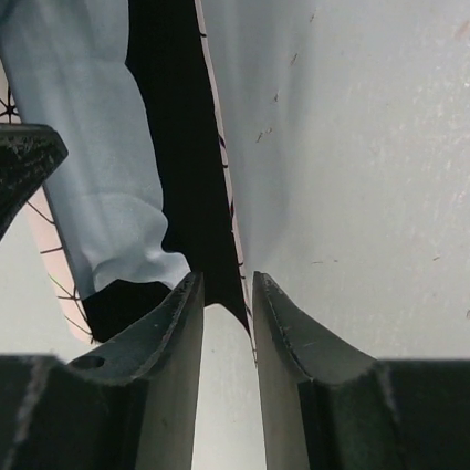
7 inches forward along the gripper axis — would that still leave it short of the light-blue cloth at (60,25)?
no
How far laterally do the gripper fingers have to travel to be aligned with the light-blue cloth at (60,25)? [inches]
It comes to 2.5 inches left.
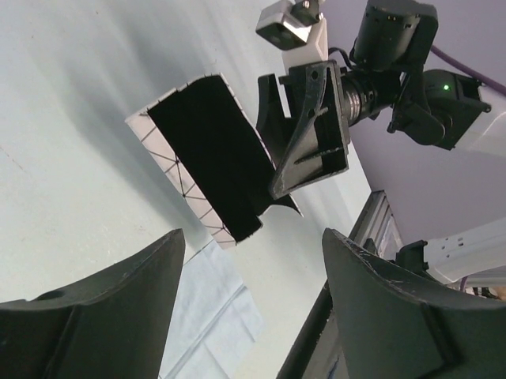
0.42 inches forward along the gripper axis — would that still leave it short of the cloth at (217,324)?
yes
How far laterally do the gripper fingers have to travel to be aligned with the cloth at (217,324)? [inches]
It comes to 1.6 inches left.
